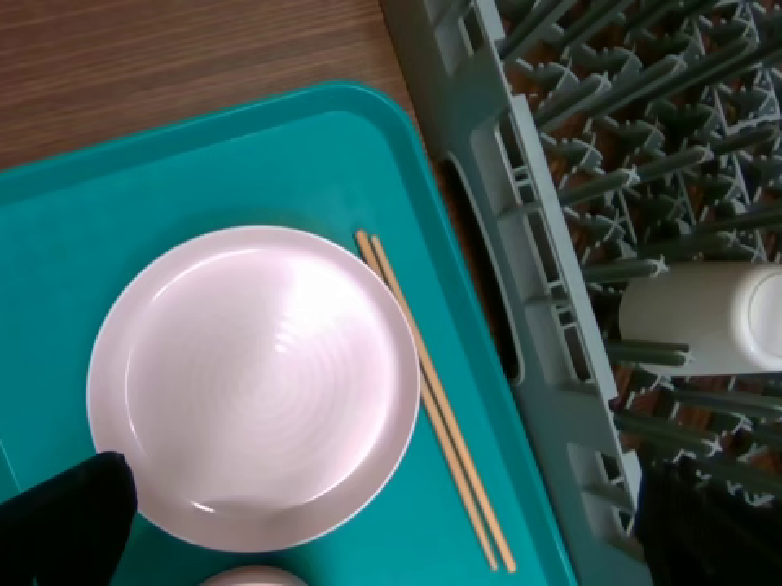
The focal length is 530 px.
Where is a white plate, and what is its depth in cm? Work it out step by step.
Pixel: (253, 391)
Edges: (165, 256), (346, 520)
Size in pixels = √((346 − 165)² + (520 − 256)²) = 320 px
Physical size ≈ 18.5 cm
Distance from the camera = focal length × physical size / size in pixels = 530 × 18.5 / 320 = 30.6 cm
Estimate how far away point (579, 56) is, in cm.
37.1
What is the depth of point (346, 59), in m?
0.35
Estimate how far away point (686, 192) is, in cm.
38.7
